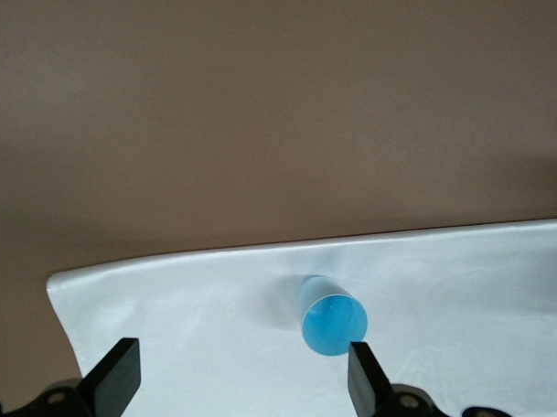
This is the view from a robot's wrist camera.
Query: Please say whether the cloth @ x=458, y=301 appears left or right of the blue cup @ x=334, y=320 in the photo.
Result: Right
Query: Would the fingertips undershoot the blue cup @ x=334, y=320 if the gripper advanced 14 cm?
Result: Yes
